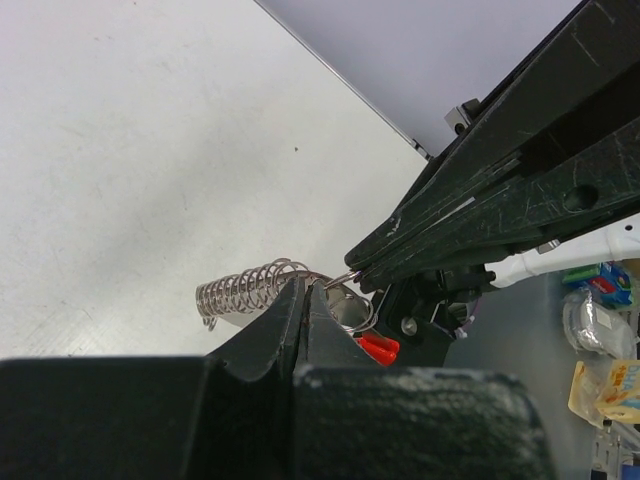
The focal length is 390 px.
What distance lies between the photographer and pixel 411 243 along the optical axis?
146 millimetres

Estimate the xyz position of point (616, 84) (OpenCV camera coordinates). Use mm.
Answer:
(87, -47, 114)

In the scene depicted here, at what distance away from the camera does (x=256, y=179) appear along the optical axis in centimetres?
57.4

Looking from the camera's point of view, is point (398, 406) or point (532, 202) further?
point (532, 202)

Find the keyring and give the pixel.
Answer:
[244, 290]

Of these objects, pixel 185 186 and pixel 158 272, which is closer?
pixel 158 272

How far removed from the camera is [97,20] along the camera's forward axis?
535 millimetres

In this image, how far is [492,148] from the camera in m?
0.133

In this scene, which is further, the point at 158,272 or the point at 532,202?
the point at 158,272

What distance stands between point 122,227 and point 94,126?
5.43 inches

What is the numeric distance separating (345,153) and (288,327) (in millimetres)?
601

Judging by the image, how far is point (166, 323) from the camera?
46.0 centimetres

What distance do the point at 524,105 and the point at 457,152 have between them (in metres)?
0.025

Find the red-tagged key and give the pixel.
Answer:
(376,350)

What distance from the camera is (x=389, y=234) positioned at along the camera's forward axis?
149 mm

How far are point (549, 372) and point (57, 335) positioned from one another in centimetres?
79.4

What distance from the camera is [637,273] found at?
83.7 centimetres

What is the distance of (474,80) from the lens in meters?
0.665

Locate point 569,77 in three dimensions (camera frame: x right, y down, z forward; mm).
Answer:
(75, -50, 116)
